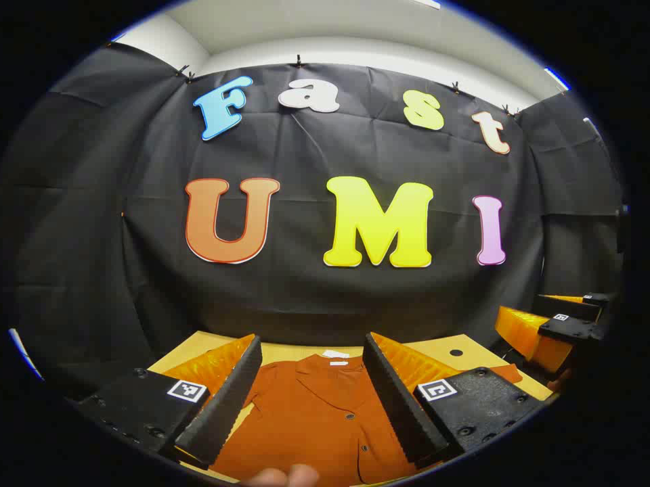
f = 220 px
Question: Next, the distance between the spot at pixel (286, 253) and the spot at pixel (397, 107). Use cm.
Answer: 64.9 cm

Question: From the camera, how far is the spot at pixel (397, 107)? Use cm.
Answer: 55.9 cm

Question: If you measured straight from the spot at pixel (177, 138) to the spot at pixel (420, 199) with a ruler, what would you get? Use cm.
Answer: 81.3 cm

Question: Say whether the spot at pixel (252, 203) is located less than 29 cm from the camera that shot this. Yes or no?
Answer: No

